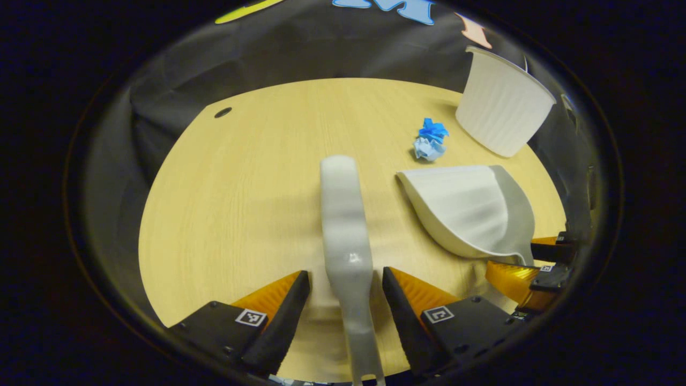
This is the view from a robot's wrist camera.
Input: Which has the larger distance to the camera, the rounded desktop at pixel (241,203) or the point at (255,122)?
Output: point at (255,122)
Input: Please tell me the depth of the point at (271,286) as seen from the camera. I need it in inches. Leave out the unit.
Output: 4.2
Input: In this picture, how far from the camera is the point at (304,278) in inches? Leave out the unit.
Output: 5.2
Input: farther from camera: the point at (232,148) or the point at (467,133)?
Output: point at (467,133)
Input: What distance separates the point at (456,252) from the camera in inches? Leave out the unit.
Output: 6.2
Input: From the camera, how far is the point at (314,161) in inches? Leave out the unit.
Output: 9.5
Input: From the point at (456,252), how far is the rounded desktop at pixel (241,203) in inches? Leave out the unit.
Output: 11.0
